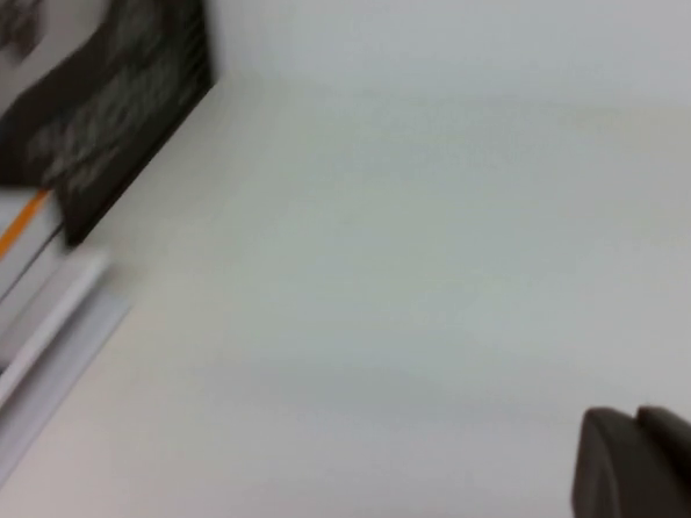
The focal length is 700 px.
camera to the stand at (122, 106) distance pls
In m, please.
around 0.482 m
Not the pixel distance, the real one: how far is the stand at (122, 106) from the spot at (617, 131) in m?
around 0.351 m
If I'm looking through this camera, how far away is the spot at (523, 275) in m?
around 0.398 m
